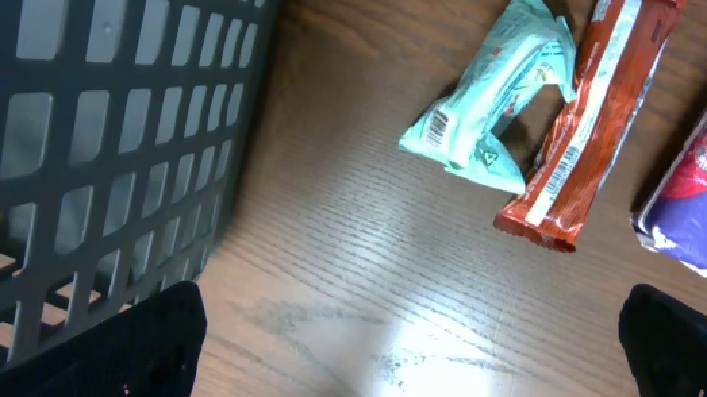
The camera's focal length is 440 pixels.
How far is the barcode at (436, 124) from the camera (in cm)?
27.2
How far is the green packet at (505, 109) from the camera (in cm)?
25.6
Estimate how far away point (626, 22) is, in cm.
24.6
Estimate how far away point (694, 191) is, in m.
0.227
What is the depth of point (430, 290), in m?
0.316
